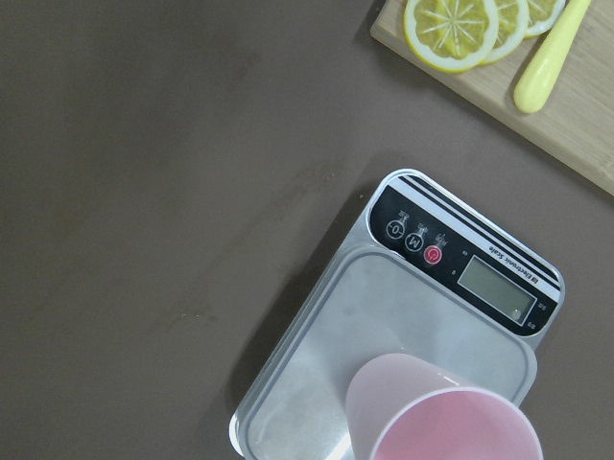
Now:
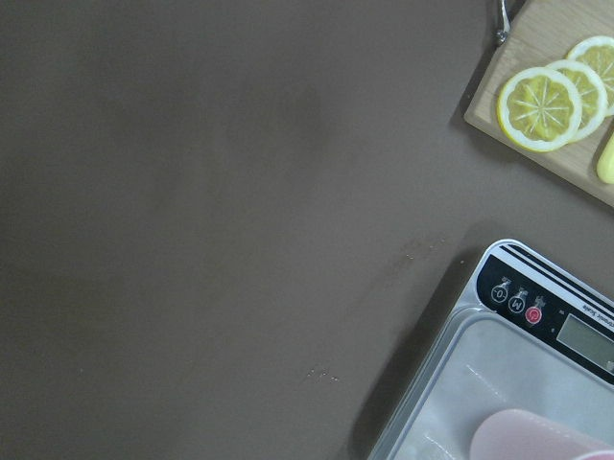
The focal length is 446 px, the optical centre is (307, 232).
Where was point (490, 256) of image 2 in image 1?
[387, 187]
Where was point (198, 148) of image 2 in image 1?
[55, 48]
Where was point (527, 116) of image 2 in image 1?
[436, 29]
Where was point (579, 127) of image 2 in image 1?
[495, 46]
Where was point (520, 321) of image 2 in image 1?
[417, 261]
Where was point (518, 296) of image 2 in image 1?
[417, 233]
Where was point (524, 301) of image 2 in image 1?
[423, 239]
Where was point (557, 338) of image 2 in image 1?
[458, 282]
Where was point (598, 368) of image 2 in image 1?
[502, 316]
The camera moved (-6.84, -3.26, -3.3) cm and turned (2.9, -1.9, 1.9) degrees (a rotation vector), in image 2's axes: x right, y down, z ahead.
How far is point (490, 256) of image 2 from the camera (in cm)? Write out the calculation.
In image 1: (387, 187)
Lens distortion: small
With the camera's turn undone = (387, 187) rotated by (-2.9, 1.9, -1.9) degrees = (401, 207)
Shift in x = 401 − 490 = -89 px
Pixels from centre = 401 − 307 = 94 px
Depth = (focal length × move right − pixels from centre × move ahead) ÷ shift = (446 × (-6.84) − 94 × (-3.3)) ÷ (-89) = (-3050.64 − (-310.2)) ÷ (-89) = -2740.44 ÷ (-89) = 30.8 cm
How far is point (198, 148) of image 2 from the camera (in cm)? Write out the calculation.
In image 1: (55, 48)
Lens distortion: small
With the camera's turn undone = (55, 48) rotated by (-2.9, 1.9, -1.9) degrees = (73, 85)
Shift in x = 73 − 198 = -125 px
Pixels from centre = 73 − 307 = -234 px
Depth = (focal length × move right − pixels from centre × move ahead) ÷ shift = (446 × (-6.84) − (-234) × (-3.3)) ÷ (-125) = (-3050.64 − 772.2) ÷ (-125) = -3822.84 ÷ (-125) = 30.6 cm
